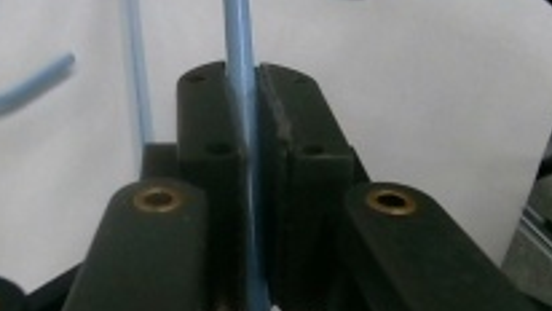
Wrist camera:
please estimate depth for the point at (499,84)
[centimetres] 37.2 centimetres
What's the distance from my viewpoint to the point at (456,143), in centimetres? 32.5 centimetres
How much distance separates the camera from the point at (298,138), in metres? 0.092 metres
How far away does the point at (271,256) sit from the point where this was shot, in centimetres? 9.4 centimetres
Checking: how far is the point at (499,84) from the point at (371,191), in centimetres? 31.5 centimetres
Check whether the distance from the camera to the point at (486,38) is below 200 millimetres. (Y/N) N
